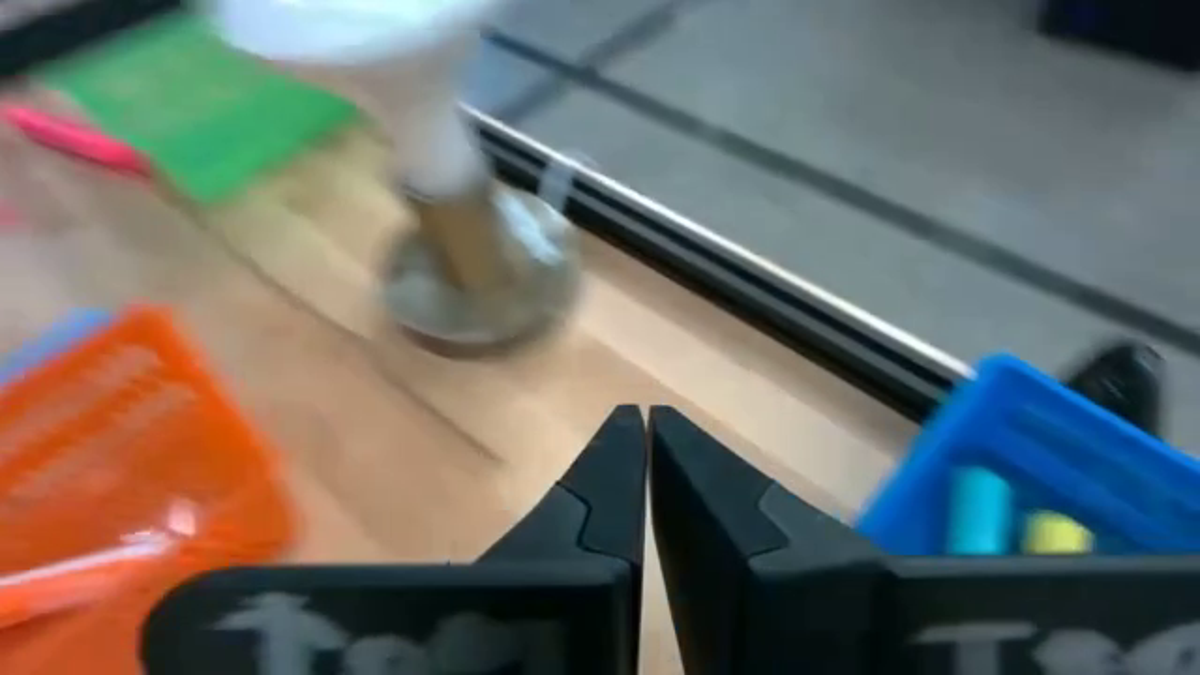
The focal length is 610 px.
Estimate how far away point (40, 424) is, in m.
0.240
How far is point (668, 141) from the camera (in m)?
1.743
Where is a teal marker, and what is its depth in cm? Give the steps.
Position in the image: (981, 494)
Edge pixels: (949, 510), (1011, 510)
Span in pixels = 1011 - 949 = 62 px
Real span ≈ 2.2 cm
Depth = focal length × real span / span in pixels = 610 × 2.2 / 62 = 21.6 cm
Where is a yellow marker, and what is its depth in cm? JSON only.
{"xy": [1056, 535], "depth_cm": 21.3}
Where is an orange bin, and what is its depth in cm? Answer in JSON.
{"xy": [143, 503], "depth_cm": 25.7}
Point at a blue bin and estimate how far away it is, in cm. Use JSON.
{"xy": [1084, 467], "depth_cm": 21.1}
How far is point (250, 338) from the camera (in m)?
0.316
